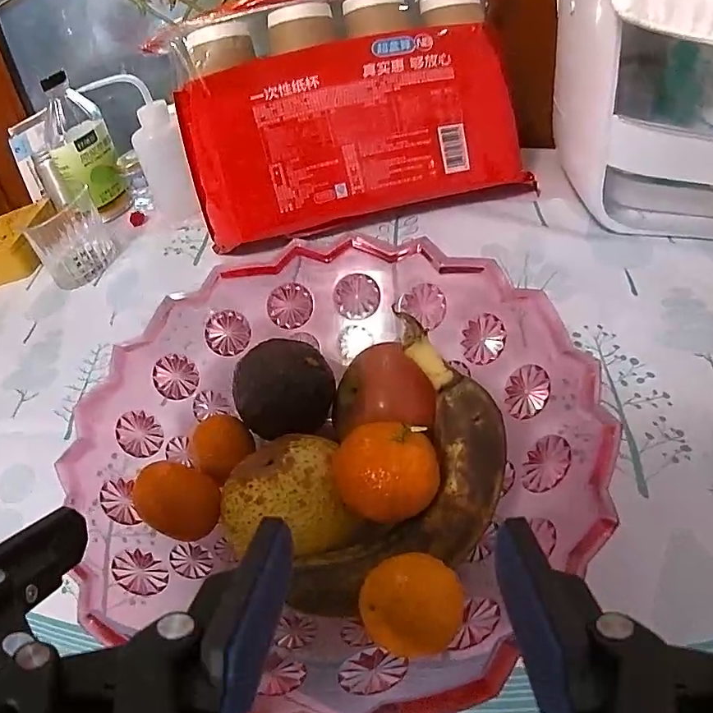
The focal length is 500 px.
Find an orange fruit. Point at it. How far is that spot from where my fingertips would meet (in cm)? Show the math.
Where the fingertips would meet: at (397, 536), depth ≈ 12.9 cm
Orange fruit: at (384, 468), depth ≈ 20.1 cm
Forward = object depth − fingertip depth = 20.1 − 12.9 = 7.2 cm
Right of the fingertips ≈ -0.5 cm
Down from the fingertips ≈ -0.8 cm
Distance = √(forward² + right² + down²) = √(7.2² + (-0.5)² + (-0.8)²) = 7.3 cm
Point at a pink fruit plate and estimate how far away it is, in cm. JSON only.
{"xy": [333, 690], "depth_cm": 16.8}
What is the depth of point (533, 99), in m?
0.449
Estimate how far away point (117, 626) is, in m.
0.173
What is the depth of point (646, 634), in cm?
7.2
